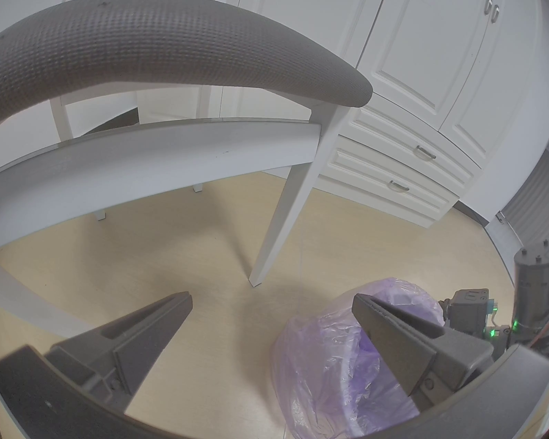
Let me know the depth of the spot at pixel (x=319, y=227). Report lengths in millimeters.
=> 629
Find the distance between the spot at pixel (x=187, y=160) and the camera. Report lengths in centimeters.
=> 9
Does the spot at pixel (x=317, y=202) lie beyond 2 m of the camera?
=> nope
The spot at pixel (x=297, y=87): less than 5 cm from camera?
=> nope
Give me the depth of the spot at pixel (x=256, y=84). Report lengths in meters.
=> 0.06
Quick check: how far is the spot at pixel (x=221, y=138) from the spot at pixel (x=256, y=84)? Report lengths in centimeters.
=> 4
